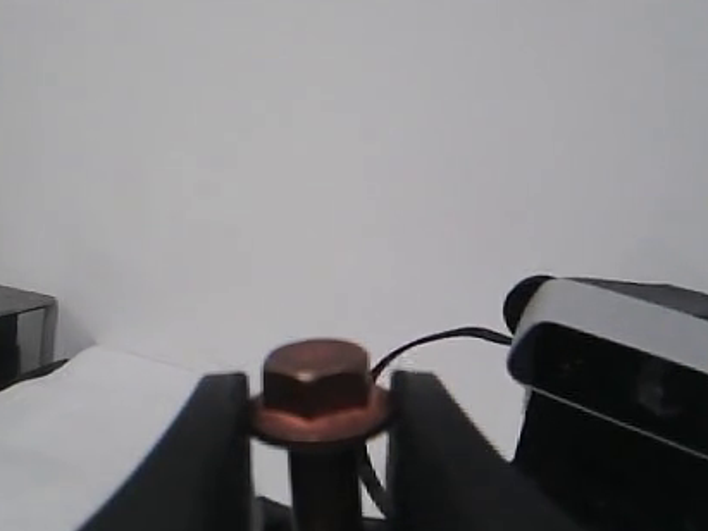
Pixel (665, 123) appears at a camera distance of 77 centimeters.
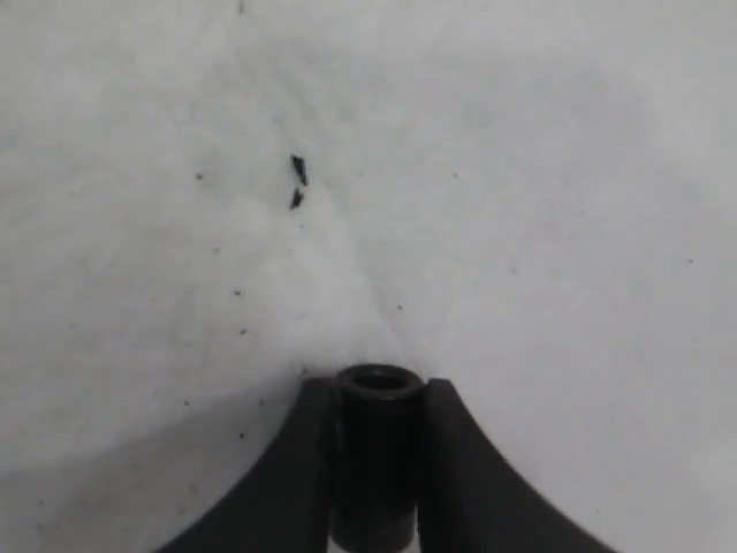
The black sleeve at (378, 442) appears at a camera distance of 10 centimeters.
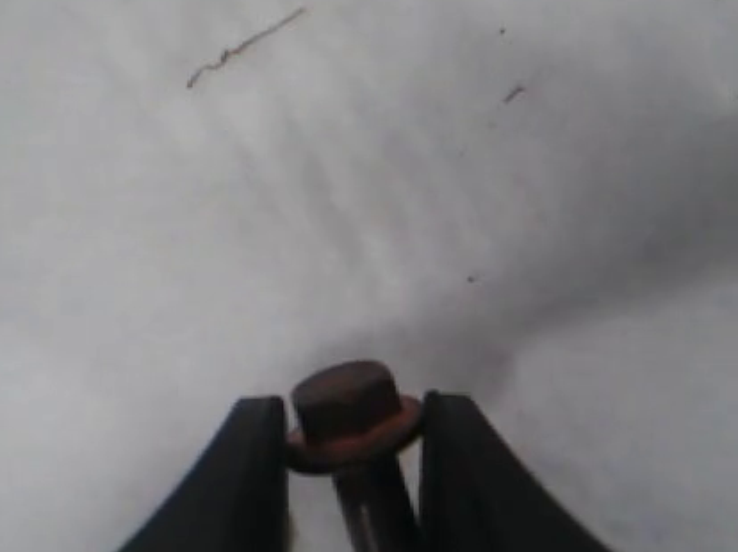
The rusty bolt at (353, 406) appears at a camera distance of 12 centimeters.
